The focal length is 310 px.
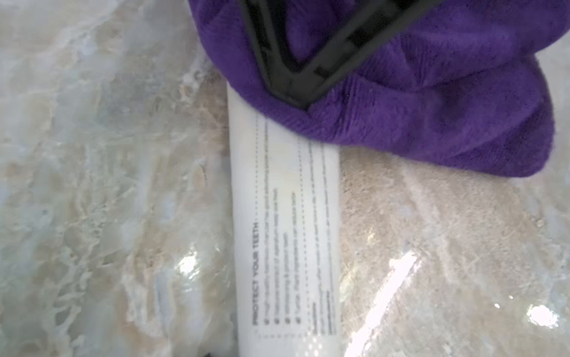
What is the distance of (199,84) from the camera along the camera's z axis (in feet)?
0.410

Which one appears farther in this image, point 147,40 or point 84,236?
point 147,40

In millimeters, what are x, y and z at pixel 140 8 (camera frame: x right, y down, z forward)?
(-58, -64, 131)

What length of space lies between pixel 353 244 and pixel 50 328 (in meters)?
0.101

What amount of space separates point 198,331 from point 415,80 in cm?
10.9

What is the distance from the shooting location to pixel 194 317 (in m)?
0.100

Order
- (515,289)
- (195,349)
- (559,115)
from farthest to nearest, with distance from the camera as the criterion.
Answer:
1. (559,115)
2. (515,289)
3. (195,349)

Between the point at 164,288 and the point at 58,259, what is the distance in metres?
0.034

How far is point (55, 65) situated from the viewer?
119 millimetres

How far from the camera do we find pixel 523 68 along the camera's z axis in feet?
0.399

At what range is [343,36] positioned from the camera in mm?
75

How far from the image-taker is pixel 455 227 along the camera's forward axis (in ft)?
0.408

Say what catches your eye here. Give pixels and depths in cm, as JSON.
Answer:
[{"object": "tube", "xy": [288, 233], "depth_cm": 9.0}, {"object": "cloth", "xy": [431, 123], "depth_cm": 11.1}]

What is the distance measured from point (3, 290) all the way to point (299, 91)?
0.350ft

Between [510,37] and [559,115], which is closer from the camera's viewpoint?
[510,37]

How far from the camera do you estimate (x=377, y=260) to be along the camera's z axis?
0.377 ft

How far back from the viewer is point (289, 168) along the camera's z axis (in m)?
0.101

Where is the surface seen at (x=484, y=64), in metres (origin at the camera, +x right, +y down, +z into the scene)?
(0.073, -0.039, 0.114)
